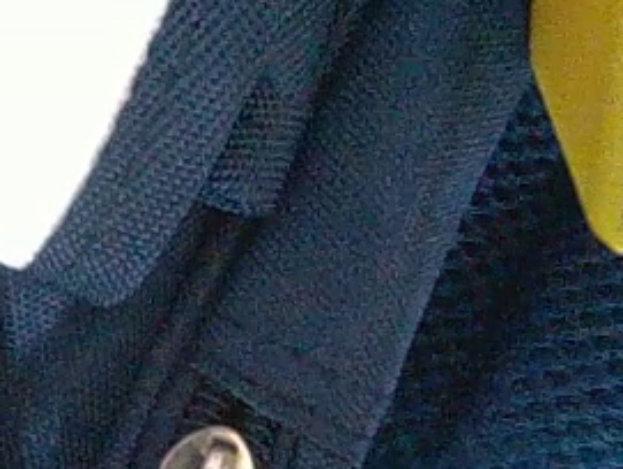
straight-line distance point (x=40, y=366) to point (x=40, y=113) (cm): 2.9
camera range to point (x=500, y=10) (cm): 10.5
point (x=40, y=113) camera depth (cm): 8.5
